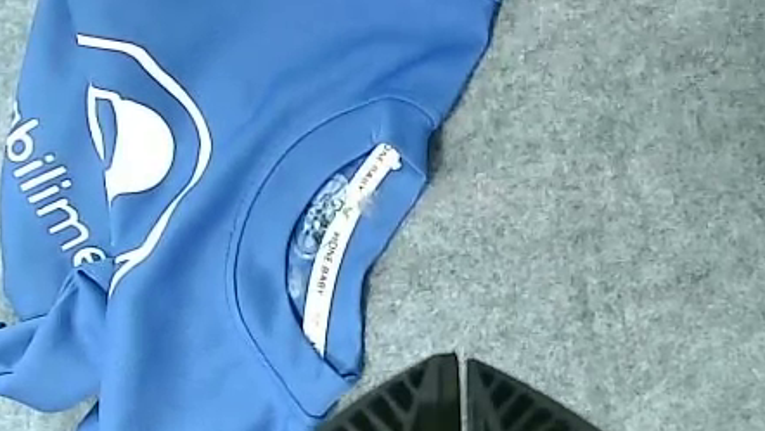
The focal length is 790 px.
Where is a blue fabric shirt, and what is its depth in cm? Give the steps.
Pixel: (232, 52)
Edge pixels: (22, 77), (397, 224)
Size in the image = sqrt((397 - 22)^2 + (224 - 77)^2) = 403 px
Physical size: about 15.2 cm
Depth = focal length * physical size / size in the image = 790 * 15.2 / 403 = 29.8 cm
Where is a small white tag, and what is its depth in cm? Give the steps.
Pixel: (381, 160)
Edge pixels: (306, 337), (384, 144)
Size in the image = sqrt((384 - 306)^2 + (337 - 144)^2) = 208 px
Physical size: about 7.3 cm
Depth = focal length * physical size / size in the image = 790 * 7.3 / 208 = 27.7 cm
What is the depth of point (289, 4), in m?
0.28
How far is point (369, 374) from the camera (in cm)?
28.0
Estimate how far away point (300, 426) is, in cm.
27.5
